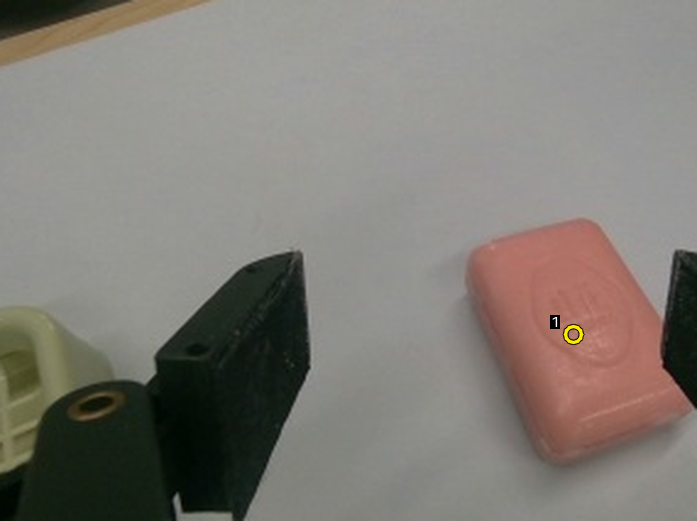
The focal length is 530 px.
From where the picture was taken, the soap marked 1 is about seventeen centimetres away.
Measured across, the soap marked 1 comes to five centimetres.
